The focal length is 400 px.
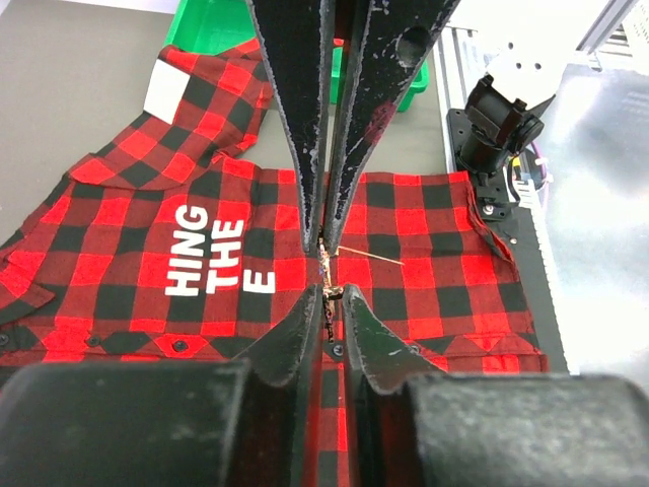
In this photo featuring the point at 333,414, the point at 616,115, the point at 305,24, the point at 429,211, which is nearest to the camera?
the point at 305,24

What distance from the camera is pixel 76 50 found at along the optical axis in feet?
1.979

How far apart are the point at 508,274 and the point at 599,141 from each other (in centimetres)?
31.7

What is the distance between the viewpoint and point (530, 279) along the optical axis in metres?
0.494

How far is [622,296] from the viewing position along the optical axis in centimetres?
49.8

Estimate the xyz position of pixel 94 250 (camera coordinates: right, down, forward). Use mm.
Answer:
(-270, 7, 451)

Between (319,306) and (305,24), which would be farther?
(319,306)

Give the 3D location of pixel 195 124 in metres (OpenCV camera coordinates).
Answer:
(-0.183, -0.163, 0.538)

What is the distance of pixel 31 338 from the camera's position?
1.310 ft

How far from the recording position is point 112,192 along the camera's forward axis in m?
0.487

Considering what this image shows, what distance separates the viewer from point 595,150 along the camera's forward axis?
2.007ft

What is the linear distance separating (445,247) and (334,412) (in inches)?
9.40

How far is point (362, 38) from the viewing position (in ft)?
0.295

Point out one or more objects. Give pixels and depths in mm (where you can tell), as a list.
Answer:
- thin pin wire (370, 255)
- brooch (325, 269): 146 mm

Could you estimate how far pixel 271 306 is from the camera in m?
0.445

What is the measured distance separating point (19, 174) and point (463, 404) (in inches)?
24.40

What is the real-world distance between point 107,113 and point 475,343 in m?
0.572

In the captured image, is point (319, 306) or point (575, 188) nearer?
point (319, 306)
